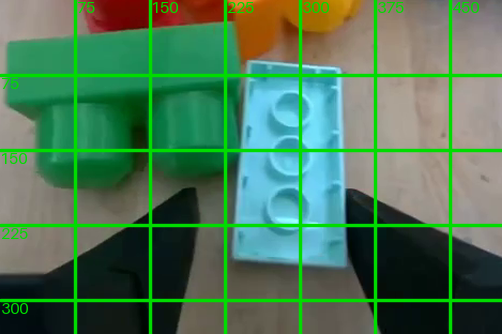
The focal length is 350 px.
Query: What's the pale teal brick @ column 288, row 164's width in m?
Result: 0.030
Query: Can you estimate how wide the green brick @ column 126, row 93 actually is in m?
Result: 0.039
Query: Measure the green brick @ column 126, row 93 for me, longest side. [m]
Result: 0.058
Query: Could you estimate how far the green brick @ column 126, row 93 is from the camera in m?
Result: 0.090
